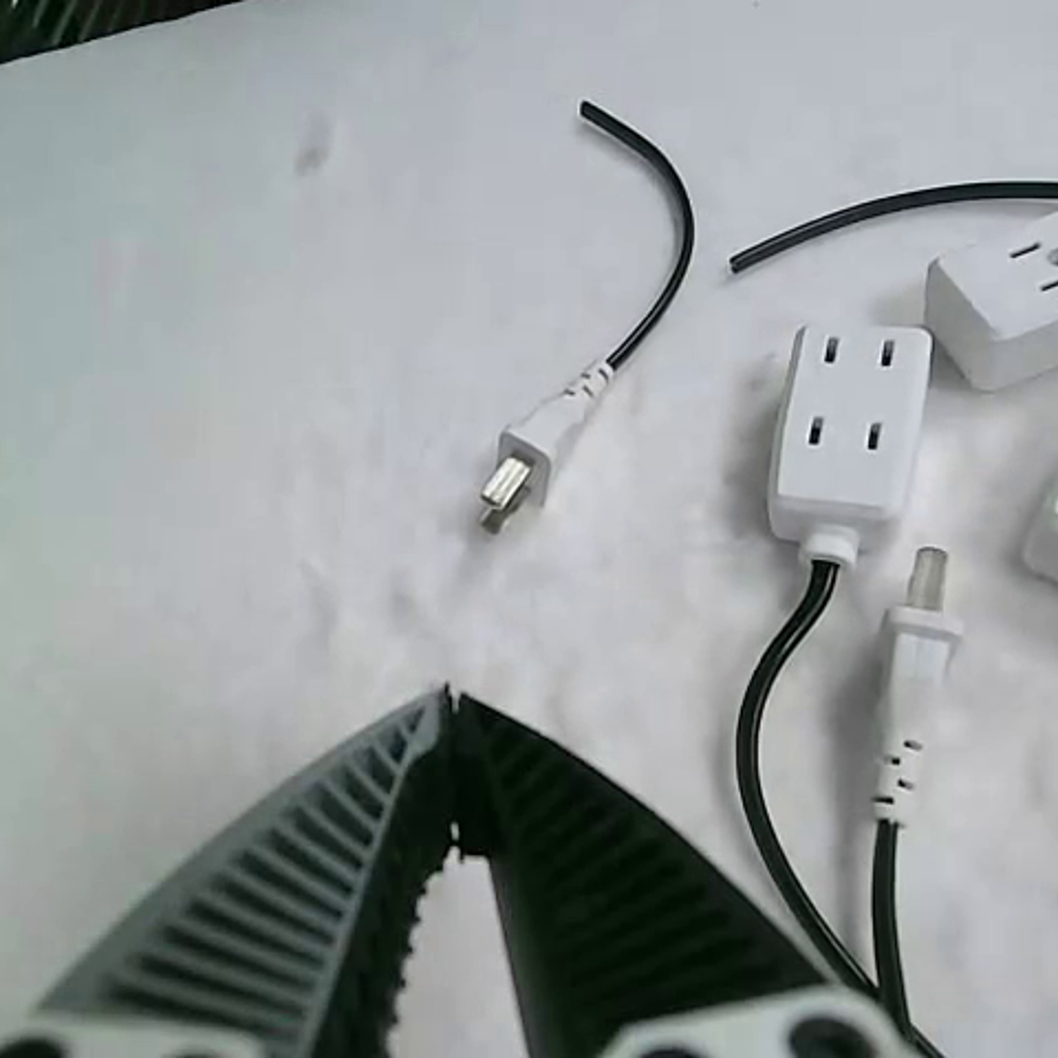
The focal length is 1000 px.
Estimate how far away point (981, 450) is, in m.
0.193
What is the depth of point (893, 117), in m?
0.240
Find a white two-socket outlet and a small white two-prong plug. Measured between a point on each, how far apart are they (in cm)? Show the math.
White two-socket outlet: pixel (1026, 303), depth ≈ 18.6 cm
Small white two-prong plug: pixel (922, 638), depth ≈ 16.6 cm
Offset across the image ≈ 6.6 cm
Depth offset = 18.6 − 16.6 = 2.0 cm
Straight-line distance = √(offset across the image² + depth offset²) = √(6.6² + 2.0²) = 6.9 cm
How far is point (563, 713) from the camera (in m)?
0.190
